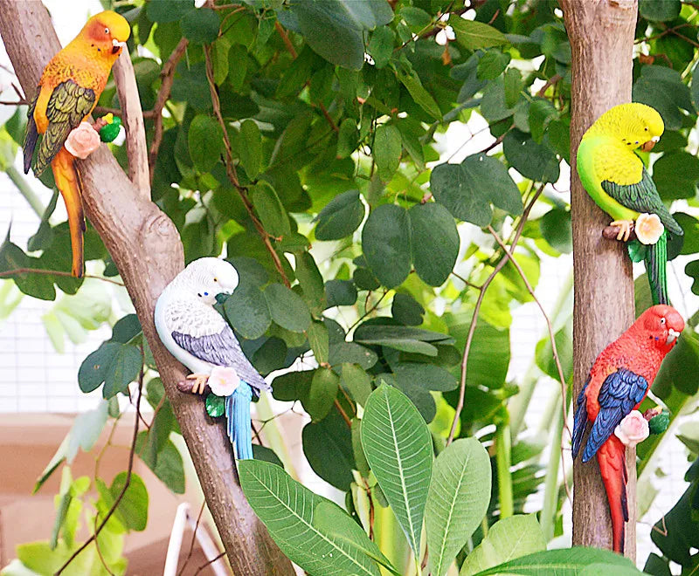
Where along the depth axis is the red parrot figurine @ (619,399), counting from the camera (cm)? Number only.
105.9
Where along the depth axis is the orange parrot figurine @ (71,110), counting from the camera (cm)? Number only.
113.1
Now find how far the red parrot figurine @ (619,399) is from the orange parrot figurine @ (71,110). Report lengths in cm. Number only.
59.7
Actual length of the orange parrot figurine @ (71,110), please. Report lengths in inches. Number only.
10.2
